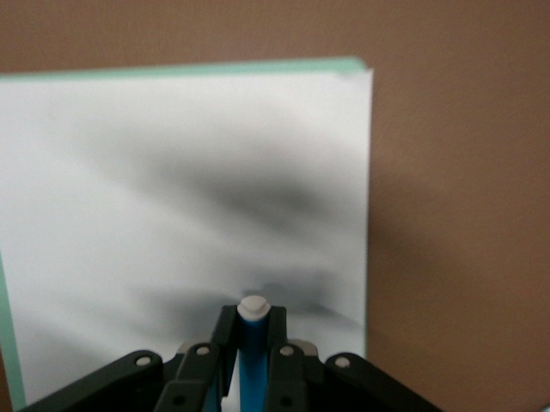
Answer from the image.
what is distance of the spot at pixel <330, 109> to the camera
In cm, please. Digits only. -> 17.4
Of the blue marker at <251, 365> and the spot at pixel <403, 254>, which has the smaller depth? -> blue marker at <251, 365>
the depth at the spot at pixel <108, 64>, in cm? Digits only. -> 17.2
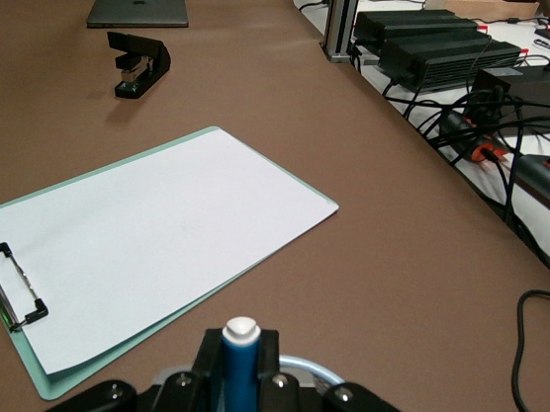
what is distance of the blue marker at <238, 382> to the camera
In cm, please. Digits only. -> 14.6
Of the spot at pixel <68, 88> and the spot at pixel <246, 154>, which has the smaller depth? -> spot at pixel <246, 154>
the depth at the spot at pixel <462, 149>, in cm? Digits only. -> 53.1
